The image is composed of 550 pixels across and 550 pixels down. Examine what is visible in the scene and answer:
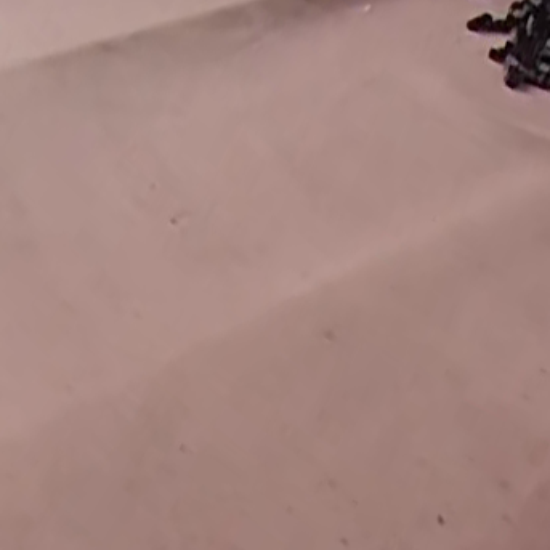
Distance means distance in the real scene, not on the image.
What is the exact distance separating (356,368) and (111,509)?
0.502 ft

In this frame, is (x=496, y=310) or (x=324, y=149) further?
(x=324, y=149)

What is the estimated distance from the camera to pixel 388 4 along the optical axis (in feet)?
3.122

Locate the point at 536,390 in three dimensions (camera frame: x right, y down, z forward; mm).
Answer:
(140, 62, 520)

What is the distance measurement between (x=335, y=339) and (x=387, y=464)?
96 millimetres

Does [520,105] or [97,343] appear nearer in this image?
[97,343]

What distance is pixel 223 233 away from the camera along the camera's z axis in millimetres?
658

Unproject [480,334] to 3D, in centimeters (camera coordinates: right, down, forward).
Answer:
(11.5, 3.3, 54.6)

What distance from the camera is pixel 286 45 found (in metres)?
0.888

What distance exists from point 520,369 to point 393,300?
0.277 feet

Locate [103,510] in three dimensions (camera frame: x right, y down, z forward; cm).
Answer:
(-8.2, 11.3, 46.8)

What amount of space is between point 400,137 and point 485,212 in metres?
0.128

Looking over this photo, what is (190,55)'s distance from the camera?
32.70 inches

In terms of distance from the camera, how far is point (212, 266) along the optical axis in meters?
0.622

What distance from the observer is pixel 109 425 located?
0.511m

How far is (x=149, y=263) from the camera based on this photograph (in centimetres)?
62.0

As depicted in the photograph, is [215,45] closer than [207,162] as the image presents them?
No

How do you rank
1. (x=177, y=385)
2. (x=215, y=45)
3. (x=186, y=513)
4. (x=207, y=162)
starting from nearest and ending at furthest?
(x=186, y=513)
(x=177, y=385)
(x=207, y=162)
(x=215, y=45)

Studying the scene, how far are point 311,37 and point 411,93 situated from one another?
5.71 inches

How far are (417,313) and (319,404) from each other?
85mm

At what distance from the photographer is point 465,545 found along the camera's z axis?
44.5cm

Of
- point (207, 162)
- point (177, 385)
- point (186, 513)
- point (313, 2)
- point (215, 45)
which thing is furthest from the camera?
point (313, 2)

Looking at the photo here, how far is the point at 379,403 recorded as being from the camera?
515 mm
